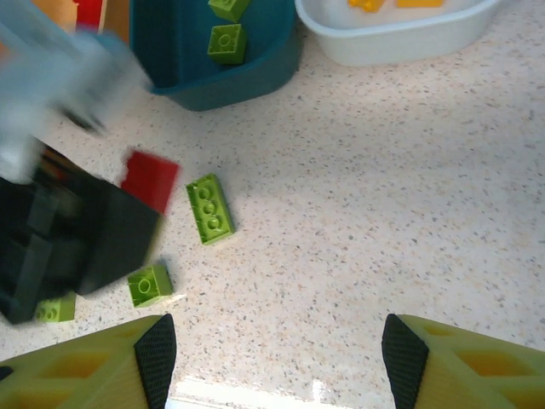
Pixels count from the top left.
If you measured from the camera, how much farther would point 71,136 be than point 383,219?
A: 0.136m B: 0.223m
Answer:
A
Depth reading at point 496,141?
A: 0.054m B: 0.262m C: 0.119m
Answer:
B
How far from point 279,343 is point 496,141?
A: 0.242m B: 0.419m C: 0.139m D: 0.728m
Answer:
A
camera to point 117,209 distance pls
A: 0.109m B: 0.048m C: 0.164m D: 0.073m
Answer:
C
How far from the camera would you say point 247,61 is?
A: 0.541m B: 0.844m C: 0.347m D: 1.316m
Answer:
C
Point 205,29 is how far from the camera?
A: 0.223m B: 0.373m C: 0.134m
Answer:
B
